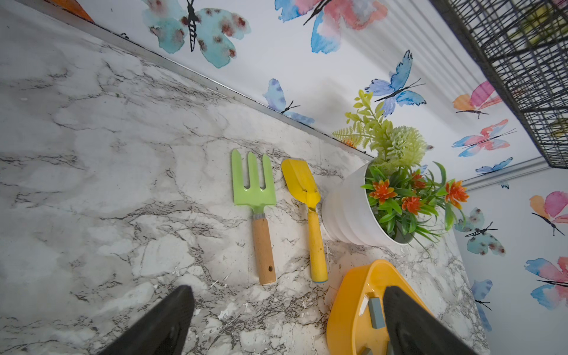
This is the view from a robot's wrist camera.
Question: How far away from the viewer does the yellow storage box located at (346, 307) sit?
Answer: 28.8 centimetres

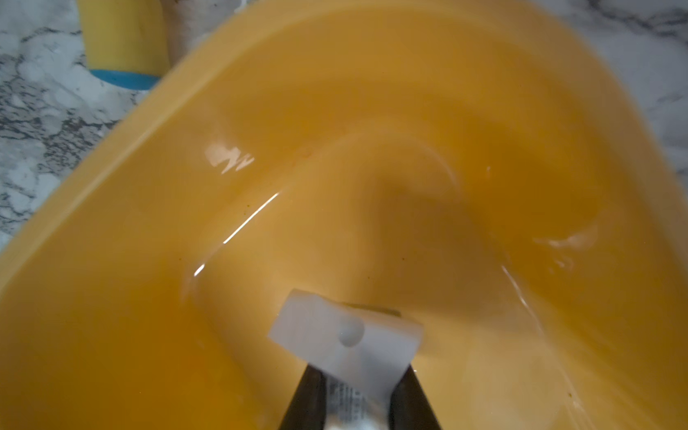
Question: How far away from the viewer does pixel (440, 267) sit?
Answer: 11.0 centimetres

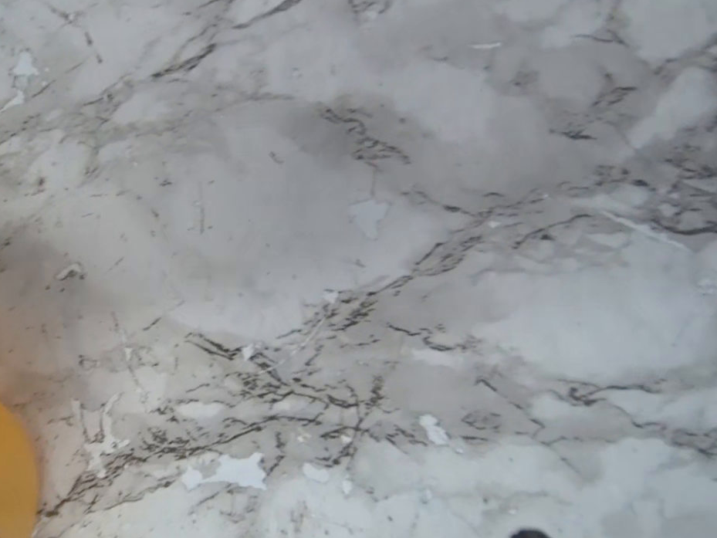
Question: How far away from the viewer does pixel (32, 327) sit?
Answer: 19.2 centimetres

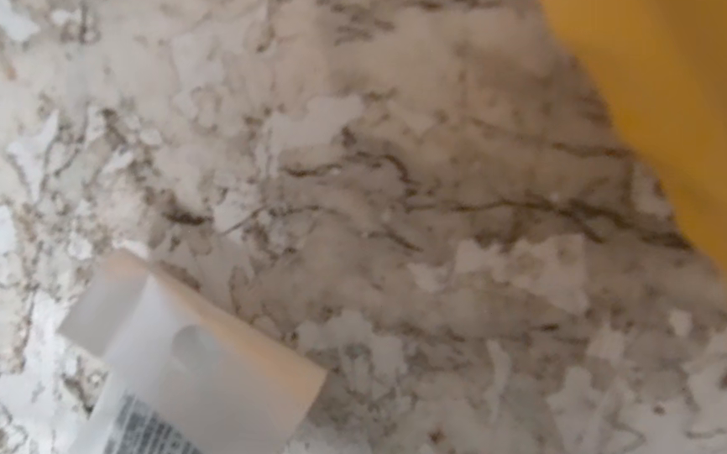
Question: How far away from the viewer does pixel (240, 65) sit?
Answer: 9.1 centimetres

